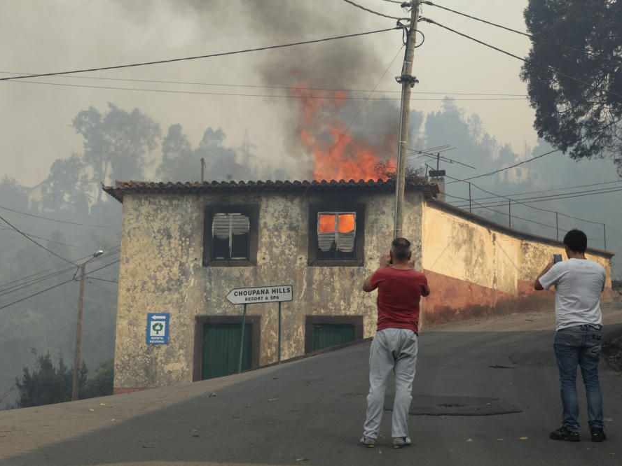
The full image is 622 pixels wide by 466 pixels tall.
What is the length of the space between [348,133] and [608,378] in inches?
783

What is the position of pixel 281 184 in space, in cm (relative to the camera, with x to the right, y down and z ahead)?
(-87, -146, 2308)

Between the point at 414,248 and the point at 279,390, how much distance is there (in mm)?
12467

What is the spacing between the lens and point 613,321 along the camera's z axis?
20720 mm

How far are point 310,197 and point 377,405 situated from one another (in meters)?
17.4

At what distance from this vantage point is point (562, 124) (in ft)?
95.0

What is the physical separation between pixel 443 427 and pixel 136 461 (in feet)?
9.23

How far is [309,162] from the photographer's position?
100 ft

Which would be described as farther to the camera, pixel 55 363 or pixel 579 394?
pixel 55 363

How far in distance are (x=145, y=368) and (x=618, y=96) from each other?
59.6 ft

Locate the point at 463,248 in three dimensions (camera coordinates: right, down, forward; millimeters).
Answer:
(5063, 524, 25488)

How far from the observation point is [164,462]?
5.79 metres

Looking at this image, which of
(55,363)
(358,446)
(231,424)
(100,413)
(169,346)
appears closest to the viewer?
(358,446)

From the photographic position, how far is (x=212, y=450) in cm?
627

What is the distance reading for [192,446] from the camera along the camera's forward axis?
21.3 feet

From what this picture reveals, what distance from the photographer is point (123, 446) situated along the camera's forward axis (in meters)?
6.64

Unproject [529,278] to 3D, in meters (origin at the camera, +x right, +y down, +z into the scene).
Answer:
(8.60, 1.80, 30.12)

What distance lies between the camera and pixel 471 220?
2627cm

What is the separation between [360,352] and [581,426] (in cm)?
1106

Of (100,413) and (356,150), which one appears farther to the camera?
(356,150)

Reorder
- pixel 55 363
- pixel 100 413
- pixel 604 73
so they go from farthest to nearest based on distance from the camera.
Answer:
pixel 55 363 → pixel 604 73 → pixel 100 413

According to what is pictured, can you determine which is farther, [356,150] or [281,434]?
[356,150]

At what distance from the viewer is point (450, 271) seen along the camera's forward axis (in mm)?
24553
